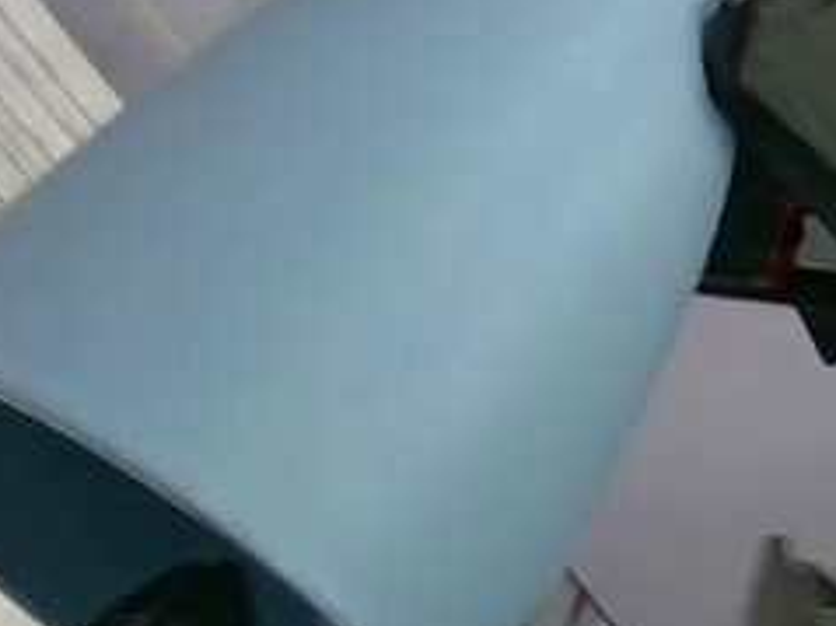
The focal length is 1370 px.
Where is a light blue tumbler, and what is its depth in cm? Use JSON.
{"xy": [330, 323], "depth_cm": 12.2}
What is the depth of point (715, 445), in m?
0.825
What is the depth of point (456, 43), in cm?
14.9
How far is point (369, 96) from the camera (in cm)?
14.0
